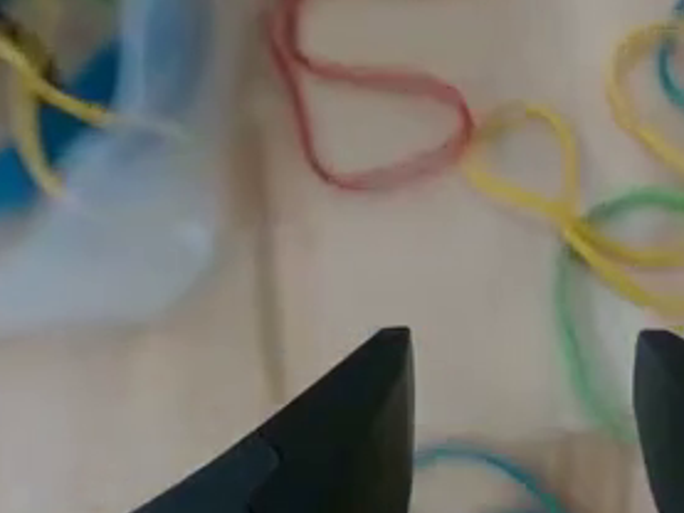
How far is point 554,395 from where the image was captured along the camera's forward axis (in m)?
0.20

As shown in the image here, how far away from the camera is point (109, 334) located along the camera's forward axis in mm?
231

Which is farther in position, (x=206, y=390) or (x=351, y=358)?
(x=206, y=390)

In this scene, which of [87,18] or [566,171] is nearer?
[566,171]

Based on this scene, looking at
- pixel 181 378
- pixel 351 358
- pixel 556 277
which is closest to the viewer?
pixel 351 358

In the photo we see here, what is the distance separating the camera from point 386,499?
8.4 centimetres

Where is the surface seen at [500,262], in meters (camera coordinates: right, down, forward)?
(0.042, 0.002, 0.207)

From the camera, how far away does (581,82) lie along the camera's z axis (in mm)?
211

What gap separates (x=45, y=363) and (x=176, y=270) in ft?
0.14

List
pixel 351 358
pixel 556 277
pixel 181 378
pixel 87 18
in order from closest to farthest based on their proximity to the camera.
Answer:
pixel 351 358 < pixel 556 277 < pixel 181 378 < pixel 87 18

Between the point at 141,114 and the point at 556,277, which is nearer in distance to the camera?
the point at 556,277

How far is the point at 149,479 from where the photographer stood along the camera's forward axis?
21.9cm

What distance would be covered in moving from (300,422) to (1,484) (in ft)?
0.59

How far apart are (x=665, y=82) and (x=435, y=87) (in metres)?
0.06

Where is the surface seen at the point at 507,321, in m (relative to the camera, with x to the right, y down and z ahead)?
(0.043, 0.017, 0.203)

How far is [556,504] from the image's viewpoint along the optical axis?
0.19 meters

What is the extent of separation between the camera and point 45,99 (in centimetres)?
21.3

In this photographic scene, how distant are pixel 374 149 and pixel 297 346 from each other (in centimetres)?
5.8

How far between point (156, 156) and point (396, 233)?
0.238 ft

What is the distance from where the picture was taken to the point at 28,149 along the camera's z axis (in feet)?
0.69

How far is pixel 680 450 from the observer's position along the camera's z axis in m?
0.09

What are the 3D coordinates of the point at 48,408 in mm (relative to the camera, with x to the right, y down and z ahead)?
(-78, 41, 231)

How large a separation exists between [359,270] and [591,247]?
62mm
